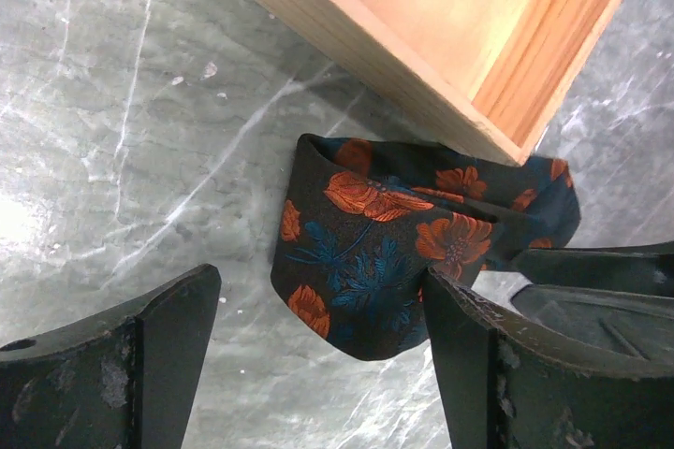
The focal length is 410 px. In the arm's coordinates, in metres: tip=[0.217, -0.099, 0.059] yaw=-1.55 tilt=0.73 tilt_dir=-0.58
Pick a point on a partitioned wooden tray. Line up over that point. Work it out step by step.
Partitioned wooden tray: pixel (475, 61)
Going straight down, the gripper lands at: (305, 262)
Offset right in the image ≈ 0.106 m
Offset up in the image ≈ 0.082 m
Image right, in the arm's axes = (cos(yaw), sin(yaw)) = (cos(-1.55), sin(-1.55)) = (0.021, -1.000)
Image up, in the arm's axes = (-sin(yaw), cos(yaw)) = (1.000, 0.021)
Move = offset right · image right + offset up · image up = 0.106 · (0.021, -1.000) + 0.082 · (1.000, 0.021) = (0.084, -0.104) m
New position = tip + move = (0.217, -0.099) + (0.084, -0.104) = (0.301, -0.203) m
Length of the move = √(0.084² + (-0.104)²) = 0.134 m
Lined up already (within 0.02 m)? 0.134 ≥ 0.02, so no
